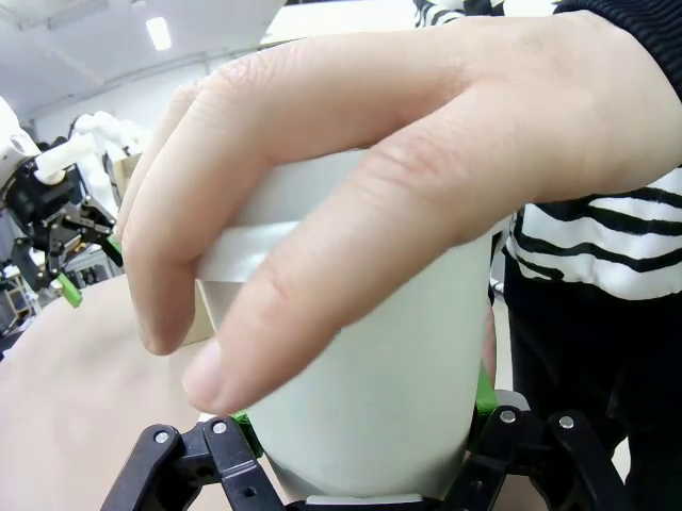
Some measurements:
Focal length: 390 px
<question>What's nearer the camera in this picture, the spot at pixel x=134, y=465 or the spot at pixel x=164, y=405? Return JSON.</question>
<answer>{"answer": "spot at pixel x=134, y=465"}</answer>
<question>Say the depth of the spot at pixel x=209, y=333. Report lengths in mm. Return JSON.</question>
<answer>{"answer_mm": 431}</answer>
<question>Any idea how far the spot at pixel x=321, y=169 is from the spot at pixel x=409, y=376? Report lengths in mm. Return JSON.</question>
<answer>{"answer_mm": 46}</answer>
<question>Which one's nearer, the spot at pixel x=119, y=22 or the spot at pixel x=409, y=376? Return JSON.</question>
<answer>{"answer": "spot at pixel x=409, y=376"}</answer>
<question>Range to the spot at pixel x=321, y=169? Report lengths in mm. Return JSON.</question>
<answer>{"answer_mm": 75}</answer>
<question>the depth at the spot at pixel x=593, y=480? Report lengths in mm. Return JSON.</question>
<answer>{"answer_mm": 64}</answer>
